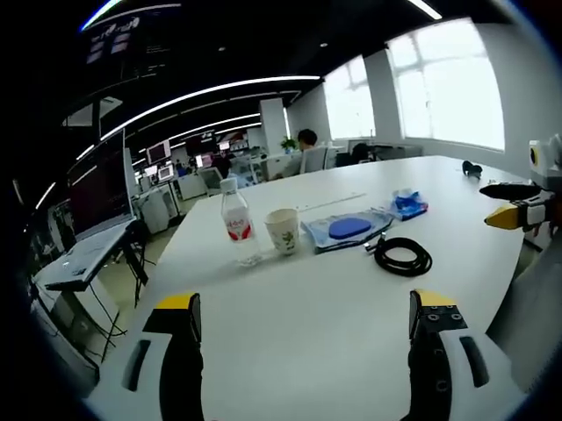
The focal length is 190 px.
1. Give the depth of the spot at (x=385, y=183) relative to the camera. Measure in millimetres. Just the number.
762
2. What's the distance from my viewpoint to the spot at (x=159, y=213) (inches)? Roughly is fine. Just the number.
108
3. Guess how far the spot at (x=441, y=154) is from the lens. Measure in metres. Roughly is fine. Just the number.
1.89
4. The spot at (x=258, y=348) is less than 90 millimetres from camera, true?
no
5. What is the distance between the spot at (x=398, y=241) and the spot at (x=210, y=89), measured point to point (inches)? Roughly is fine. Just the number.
172
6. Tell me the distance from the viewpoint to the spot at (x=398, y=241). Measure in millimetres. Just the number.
341
